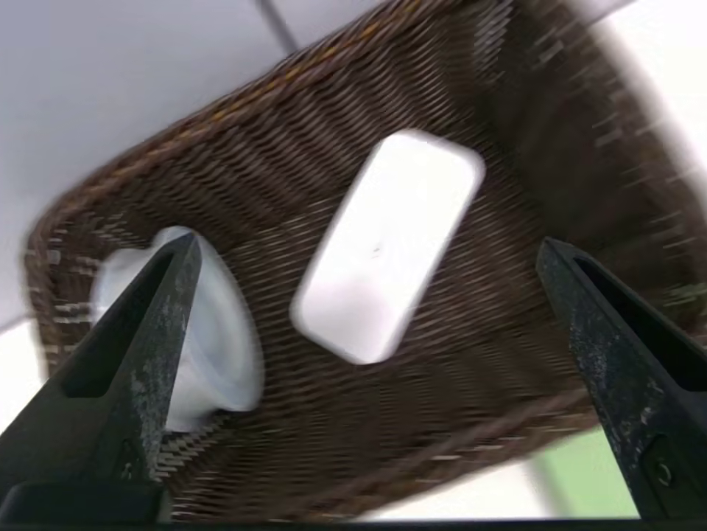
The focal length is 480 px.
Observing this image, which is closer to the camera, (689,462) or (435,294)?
(689,462)

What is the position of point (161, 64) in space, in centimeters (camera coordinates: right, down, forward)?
(-9.2, -9.6, 22.3)

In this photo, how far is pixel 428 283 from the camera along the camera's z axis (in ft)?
0.971

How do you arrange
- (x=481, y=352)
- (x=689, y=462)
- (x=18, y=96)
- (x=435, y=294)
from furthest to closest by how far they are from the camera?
(x=435, y=294) > (x=481, y=352) > (x=18, y=96) > (x=689, y=462)

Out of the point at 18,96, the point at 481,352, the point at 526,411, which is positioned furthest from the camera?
the point at 481,352

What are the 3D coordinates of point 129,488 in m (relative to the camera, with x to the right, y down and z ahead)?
(-0.029, 0.029, 0.059)

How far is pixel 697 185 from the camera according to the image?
0.185 m

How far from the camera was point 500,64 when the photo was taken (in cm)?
25.0

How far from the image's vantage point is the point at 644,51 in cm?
30.3

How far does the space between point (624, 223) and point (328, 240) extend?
0.475 feet

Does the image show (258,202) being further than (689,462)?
Yes

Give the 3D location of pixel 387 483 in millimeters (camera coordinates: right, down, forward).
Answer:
(13, 88, 192)

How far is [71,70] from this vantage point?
0.680ft

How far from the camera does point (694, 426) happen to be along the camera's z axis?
0.072 metres

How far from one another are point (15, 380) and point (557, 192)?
41.5cm

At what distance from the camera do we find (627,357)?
0.089 meters

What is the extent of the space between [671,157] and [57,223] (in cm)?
29.1

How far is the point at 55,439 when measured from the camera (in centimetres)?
6.5

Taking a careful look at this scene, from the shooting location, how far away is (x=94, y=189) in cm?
24.9

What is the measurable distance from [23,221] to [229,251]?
127mm

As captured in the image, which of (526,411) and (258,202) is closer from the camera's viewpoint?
(526,411)

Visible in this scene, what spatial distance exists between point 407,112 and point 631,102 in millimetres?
122

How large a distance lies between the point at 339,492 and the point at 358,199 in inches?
5.96
